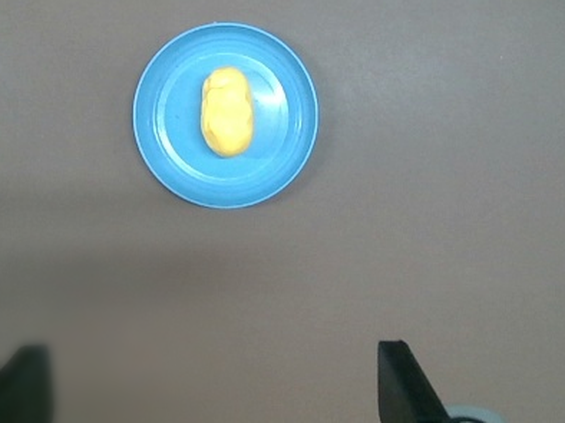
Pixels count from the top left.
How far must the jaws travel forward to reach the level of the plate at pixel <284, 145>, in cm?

44.1 centimetres

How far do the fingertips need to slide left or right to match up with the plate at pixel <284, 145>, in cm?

Right by 5.0 centimetres

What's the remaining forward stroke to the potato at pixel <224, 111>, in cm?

40.3 centimetres

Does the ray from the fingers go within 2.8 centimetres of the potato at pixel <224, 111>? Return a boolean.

False

